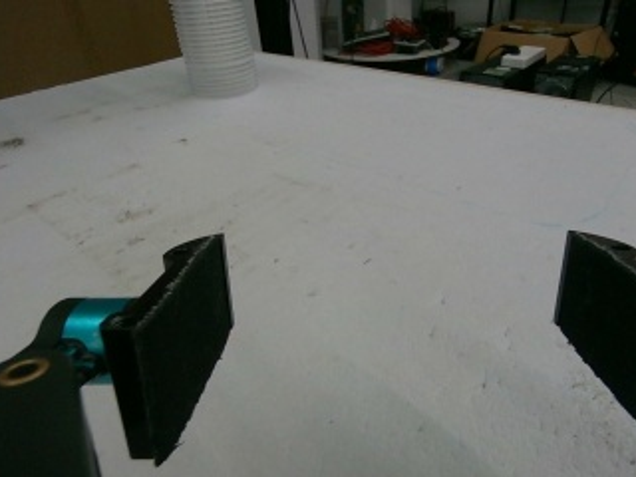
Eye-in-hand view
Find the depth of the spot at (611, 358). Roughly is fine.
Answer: It's 3 in away.
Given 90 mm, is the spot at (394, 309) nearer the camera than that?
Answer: No.
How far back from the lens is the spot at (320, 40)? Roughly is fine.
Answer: The depth is 95 in.
